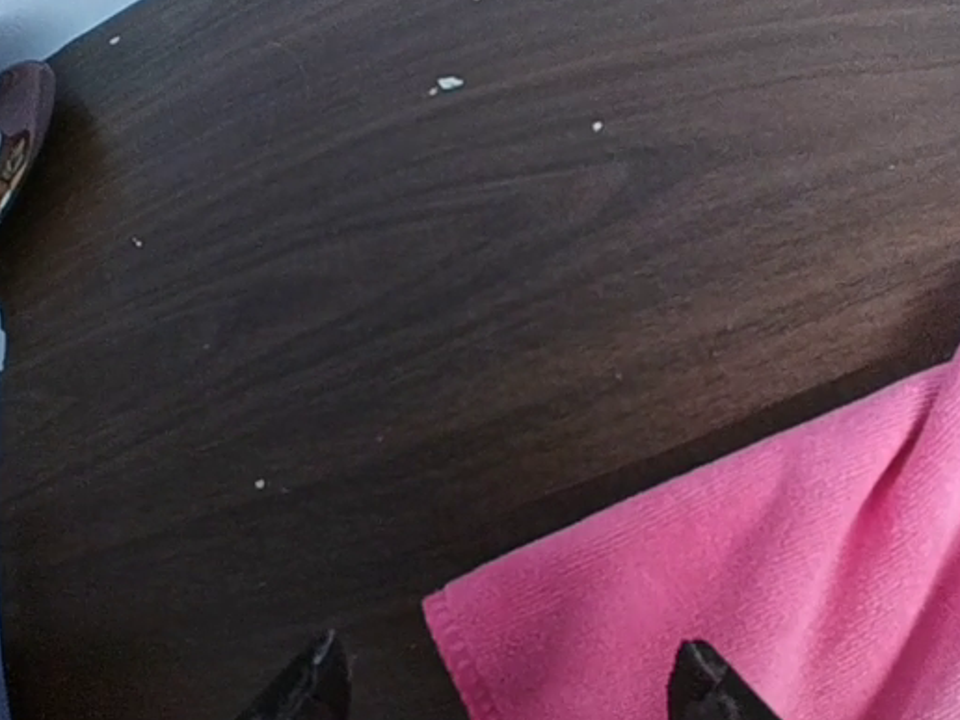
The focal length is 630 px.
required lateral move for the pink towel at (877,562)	right
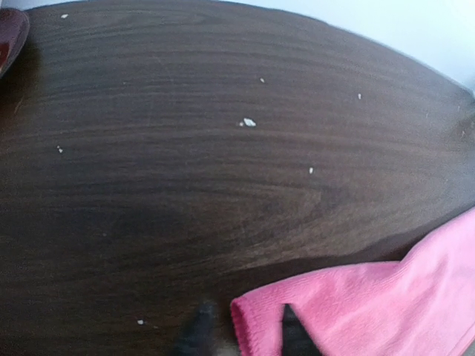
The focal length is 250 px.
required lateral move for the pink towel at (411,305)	right
